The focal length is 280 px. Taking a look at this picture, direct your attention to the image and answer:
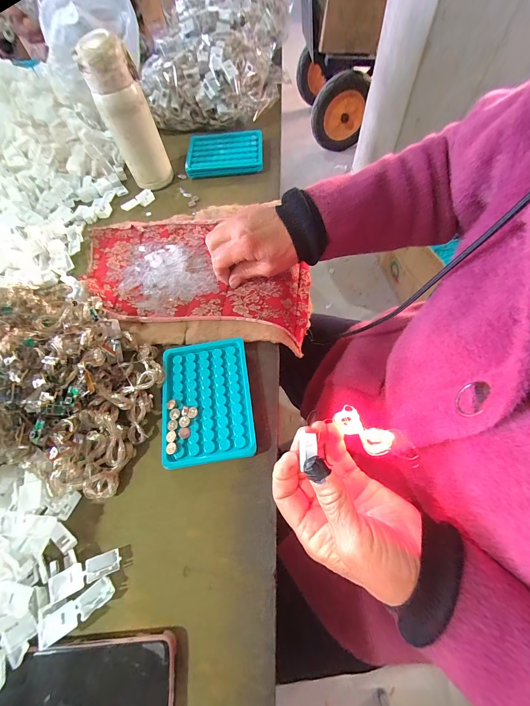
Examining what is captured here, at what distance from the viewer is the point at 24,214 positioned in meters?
0.437

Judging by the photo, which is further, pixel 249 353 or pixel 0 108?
pixel 0 108

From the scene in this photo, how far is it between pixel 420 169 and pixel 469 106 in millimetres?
903

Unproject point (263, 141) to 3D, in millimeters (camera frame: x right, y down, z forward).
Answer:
(-3, -375, 488)

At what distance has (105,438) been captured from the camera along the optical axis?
0.283 metres

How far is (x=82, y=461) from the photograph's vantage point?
277 mm

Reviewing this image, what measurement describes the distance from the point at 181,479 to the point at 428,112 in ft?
3.929

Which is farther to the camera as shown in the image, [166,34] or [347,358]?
[166,34]

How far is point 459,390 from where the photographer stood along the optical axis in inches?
8.76

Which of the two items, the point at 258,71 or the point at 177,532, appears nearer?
the point at 177,532

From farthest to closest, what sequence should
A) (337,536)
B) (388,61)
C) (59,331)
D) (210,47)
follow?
(388,61) > (210,47) > (59,331) > (337,536)

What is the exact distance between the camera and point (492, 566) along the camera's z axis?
0.192 meters

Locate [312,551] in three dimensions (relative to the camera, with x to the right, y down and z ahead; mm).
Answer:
(37, 153, 212)

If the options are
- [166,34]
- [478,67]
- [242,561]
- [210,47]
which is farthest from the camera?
[478,67]

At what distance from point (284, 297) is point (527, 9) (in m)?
1.060

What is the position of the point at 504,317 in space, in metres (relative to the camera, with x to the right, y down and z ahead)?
(0.168, -0.025, 0.193)

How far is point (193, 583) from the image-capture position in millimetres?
244

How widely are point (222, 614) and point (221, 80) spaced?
73.1cm

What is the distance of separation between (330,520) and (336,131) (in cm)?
177.5

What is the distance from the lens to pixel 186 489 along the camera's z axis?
10.86 inches

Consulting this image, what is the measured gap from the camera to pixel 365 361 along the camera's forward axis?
39.6 cm

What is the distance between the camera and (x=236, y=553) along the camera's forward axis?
0.823 feet

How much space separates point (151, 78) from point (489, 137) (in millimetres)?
590
